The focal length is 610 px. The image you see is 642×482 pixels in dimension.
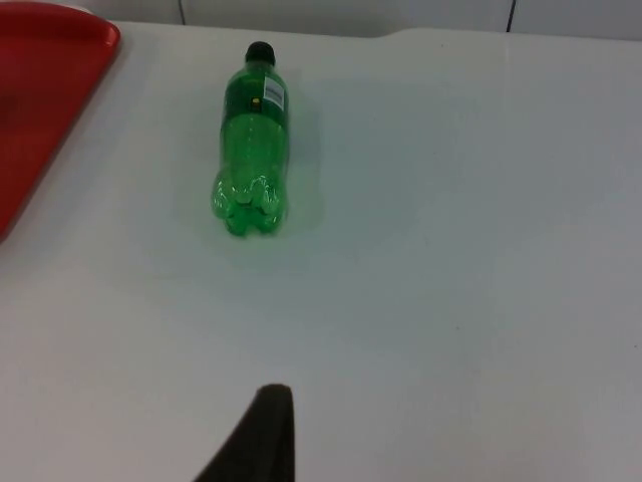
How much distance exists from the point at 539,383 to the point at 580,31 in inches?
18.64

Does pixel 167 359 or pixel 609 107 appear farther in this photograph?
pixel 609 107

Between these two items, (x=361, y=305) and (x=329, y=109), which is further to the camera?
(x=329, y=109)

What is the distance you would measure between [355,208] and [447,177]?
0.307ft

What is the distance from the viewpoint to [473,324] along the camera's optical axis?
1.497 feet

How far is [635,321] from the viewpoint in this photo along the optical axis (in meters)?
0.45

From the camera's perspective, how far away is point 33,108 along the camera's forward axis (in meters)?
0.64

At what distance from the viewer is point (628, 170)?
560 millimetres

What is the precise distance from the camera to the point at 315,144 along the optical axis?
59.8 centimetres

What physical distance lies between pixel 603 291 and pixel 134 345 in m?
0.36

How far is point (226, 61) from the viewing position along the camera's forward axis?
69.5 centimetres

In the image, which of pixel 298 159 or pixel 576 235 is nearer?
pixel 576 235

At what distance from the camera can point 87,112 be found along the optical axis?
64.1 centimetres

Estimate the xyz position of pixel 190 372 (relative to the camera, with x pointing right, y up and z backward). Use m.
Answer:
(-0.093, -0.081, -0.438)

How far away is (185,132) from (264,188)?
16.7cm

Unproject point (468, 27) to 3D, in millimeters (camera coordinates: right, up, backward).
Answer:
(175, 272, -725)

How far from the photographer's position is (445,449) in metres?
0.40

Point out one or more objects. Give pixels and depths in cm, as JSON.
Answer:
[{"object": "tray", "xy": [45, 90], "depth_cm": 66.2}]
